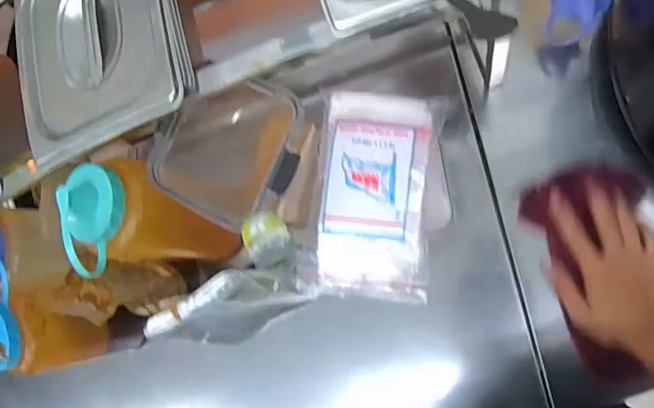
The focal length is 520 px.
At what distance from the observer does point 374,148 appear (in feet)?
1.242

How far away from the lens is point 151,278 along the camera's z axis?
464 mm

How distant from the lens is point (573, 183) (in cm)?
45.1

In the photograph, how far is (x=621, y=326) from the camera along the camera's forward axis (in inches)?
16.80

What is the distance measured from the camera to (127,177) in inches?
15.47

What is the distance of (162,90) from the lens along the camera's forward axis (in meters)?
0.340

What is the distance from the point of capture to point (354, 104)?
1.295ft
